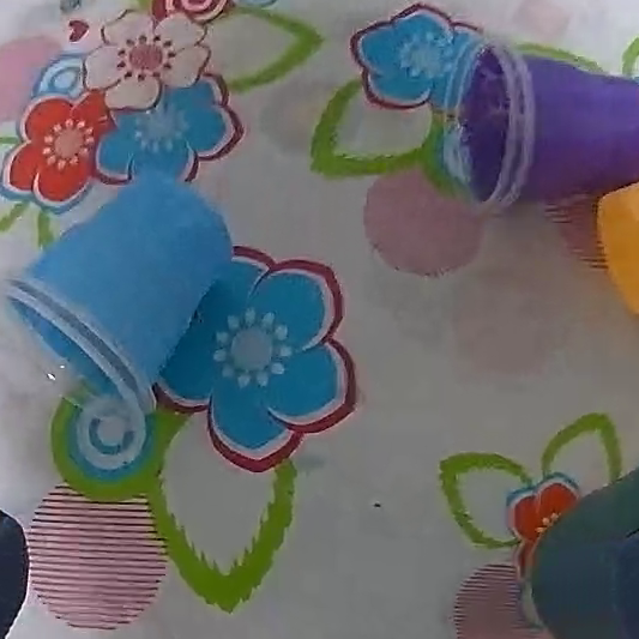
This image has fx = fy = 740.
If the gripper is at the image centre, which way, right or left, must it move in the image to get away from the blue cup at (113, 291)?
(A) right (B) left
A
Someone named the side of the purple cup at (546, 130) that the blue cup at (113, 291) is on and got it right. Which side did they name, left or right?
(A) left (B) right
A
